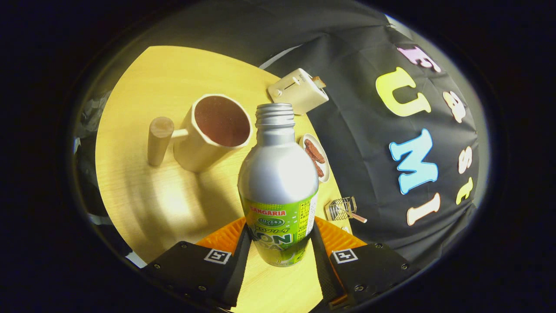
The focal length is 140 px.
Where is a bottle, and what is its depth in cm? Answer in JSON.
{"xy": [279, 177], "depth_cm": 8.5}
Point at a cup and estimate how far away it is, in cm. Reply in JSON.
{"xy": [215, 144], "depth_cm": 15.0}
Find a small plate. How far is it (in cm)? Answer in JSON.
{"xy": [307, 136], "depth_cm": 55.2}
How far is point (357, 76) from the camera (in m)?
0.59
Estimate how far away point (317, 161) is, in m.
0.53
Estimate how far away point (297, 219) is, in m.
0.10
